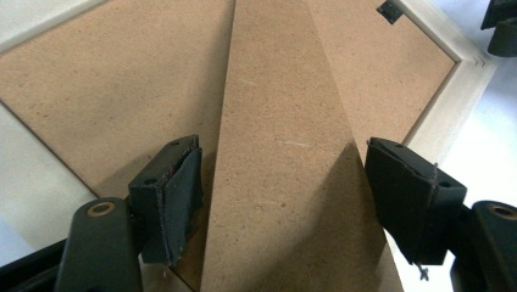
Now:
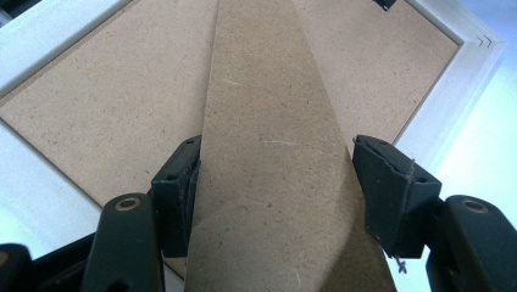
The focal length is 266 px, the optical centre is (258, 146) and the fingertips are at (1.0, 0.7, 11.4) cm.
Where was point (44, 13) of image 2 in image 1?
out of view
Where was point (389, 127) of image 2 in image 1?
[397, 131]
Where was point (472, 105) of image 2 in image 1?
[472, 116]
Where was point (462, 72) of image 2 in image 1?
[462, 87]
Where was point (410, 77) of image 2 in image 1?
[415, 86]
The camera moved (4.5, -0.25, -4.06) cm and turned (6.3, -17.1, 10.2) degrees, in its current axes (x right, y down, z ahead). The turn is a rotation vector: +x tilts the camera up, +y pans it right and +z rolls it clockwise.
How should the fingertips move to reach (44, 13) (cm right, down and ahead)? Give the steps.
In image 1: out of view, so can't triangulate
Estimated depth ≈ 17.1 cm
Right of the camera ≈ -13.9 cm
Down from the camera ≈ -8.6 cm
Offset = (right, down, depth) − fingertips = (-13.9, -8.6, 17.1) − (1.0, 0.7, 11.4) = (-14.9, -9.3, 5.7) cm
Between the fingers? no
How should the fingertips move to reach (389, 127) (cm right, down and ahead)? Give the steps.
In image 1: (397, 131)
Lens distortion: small
With the camera's turn undone = (397, 131) rotated by (-6.3, 17.1, -10.2) degrees = (515, 122)
Parallax in x = 515 − 389 = 126 px
Pixels from centre = 515 − 258 = 257 px
Depth = (focal length × move right − pixels from centre × move ahead) ÷ parallax = (266 × 4.5 − 257 × (-4.06)) ÷ 126 = (1197 − (-1043.42)) ÷ 126 = 2240.42 ÷ 126 = 17.8 cm
Right of the camera = (x − centre x) × depth ÷ focal length = (389 − 258) × 17.8 ÷ 266 = 8.8 cm
Down from the camera = (y − centre y) × depth ÷ focal length = (127 − 146) × 17.8 ÷ 266 = -1.3 cm
Offset = (right, down, depth) − fingertips = (8.8, -1.3, 17.8) − (1.0, 0.7, 11.4) = (7.8, -2.0, 6.4) cm
Between the fingers? no
